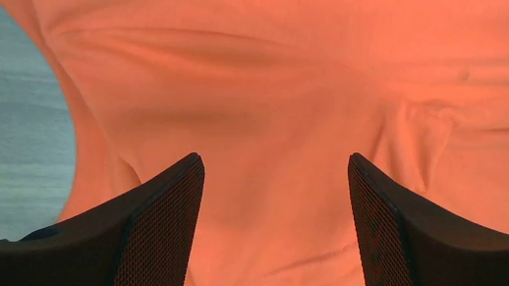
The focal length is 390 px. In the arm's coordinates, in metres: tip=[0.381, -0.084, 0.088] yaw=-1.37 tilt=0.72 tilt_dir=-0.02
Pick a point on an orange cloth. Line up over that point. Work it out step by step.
Orange cloth: at (265, 50)
Spot straight below the gripper: (254, 117)
Offset right in the picture ≈ 0.007 m
Offset up in the picture ≈ 0.038 m
Picture right, in the arm's axes = (cos(yaw), sin(yaw)) = (cos(-1.37), sin(-1.37)) = (0.199, -0.980)
Picture up, in the arm's axes = (-sin(yaw), cos(yaw)) = (0.980, 0.199)
Move = offset right × picture right + offset up × picture up = 0.007 × (0.199, -0.980) + 0.038 × (0.980, 0.199) = (0.039, 0.001) m
Goal = tip + move = (0.381, -0.084) + (0.039, 0.001) = (0.420, -0.083) m
Distance to move = √(0.039² + 0.001²) = 0.039 m
Lined up before moving (within 0.02 m)? 0.039 ≥ 0.02, so no
